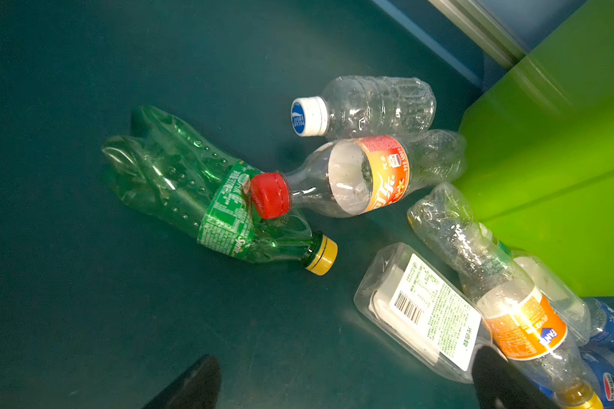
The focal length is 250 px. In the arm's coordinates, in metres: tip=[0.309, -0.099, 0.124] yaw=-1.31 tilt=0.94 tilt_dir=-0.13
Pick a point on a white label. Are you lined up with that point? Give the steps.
White label: pixel (425, 301)
Spot straight below the gripper: (272, 334)
Offset right in the picture ≈ 0.115 m
Offset up in the picture ≈ 0.021 m
Picture right, in the arm's axes = (cos(yaw), sin(yaw)) = (cos(-1.31), sin(-1.31)) = (0.258, -0.966)
Picture up, in the arm's axes = (-sin(yaw), cos(yaw)) = (0.966, 0.258)
Move = offset right × picture right + offset up × picture up = 0.115 × (0.258, -0.966) + 0.021 × (0.966, 0.258) = (0.050, -0.106) m
New position = tip + move = (0.309, -0.099) + (0.050, -0.106) = (0.359, -0.205) m
Length of the move = √(0.050² + (-0.106)²) = 0.117 m
Lined up (within 0.02 m)? 0.117 ≥ 0.02, so no
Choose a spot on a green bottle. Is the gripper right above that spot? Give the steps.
Green bottle: pixel (172, 177)
Spot straight below the gripper: (272, 334)
Offset right in the picture ≈ -0.075 m
Offset up in the picture ≈ 0.082 m
Picture right, in the arm's axes = (cos(yaw), sin(yaw)) = (cos(-1.31), sin(-1.31)) = (0.258, -0.966)
Picture up, in the arm's axes = (-sin(yaw), cos(yaw)) = (0.966, 0.258)
Move = offset right × picture right + offset up × picture up = -0.075 × (0.258, -0.966) + 0.082 × (0.966, 0.258) = (0.060, 0.094) m
New position = tip + move = (0.309, -0.099) + (0.060, 0.094) = (0.369, -0.005) m
Length of the move = √(0.060² + 0.094²) = 0.112 m
Lined up (within 0.02 m)? 0.112 ≥ 0.02, so no
